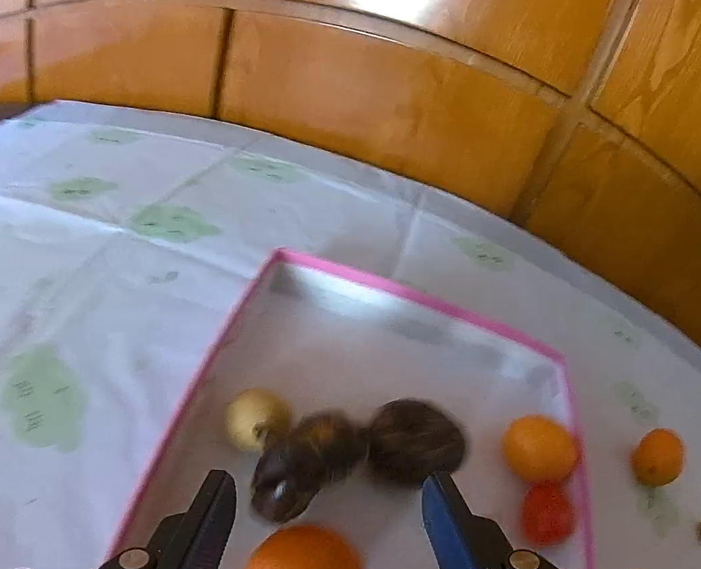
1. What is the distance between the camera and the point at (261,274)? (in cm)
21.1 centimeters
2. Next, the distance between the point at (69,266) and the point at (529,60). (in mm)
446 millimeters
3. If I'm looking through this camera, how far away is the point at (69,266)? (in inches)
8.8 inches
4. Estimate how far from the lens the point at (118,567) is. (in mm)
56 millimeters
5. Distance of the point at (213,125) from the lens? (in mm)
442 millimeters
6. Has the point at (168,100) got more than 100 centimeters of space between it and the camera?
No
